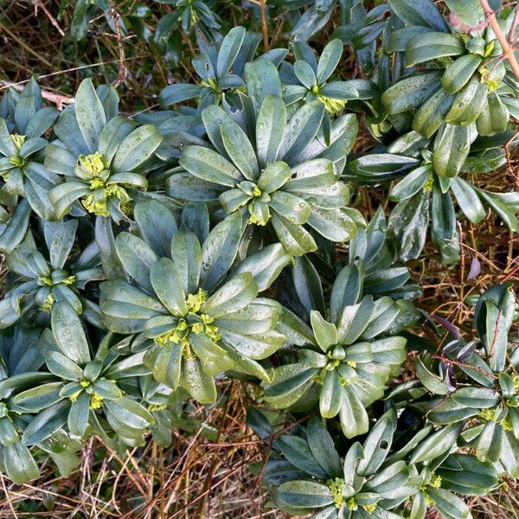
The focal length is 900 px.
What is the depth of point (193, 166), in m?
0.733
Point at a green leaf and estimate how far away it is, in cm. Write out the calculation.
Pixel: (220, 251)
Opposite edges: (205, 288), (235, 213)
Size in the image = √((235 - 205)² + (288 - 213)²) = 81 px
Physical size ≈ 6.6 cm
Depth = focal length · physical size / size in the image = 900 · 6.6 / 81 = 73.3 cm
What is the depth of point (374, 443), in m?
0.836
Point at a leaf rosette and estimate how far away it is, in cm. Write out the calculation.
Pixel: (194, 299)
Opposite edges: (137, 206), (261, 379)
Size in the image = √((261 - 137)² + (379 - 206)²) = 213 px
Physical size ≈ 17.2 cm
Depth = focal length · physical size / size in the image = 900 · 17.2 / 213 = 72.7 cm
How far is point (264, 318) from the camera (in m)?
0.727
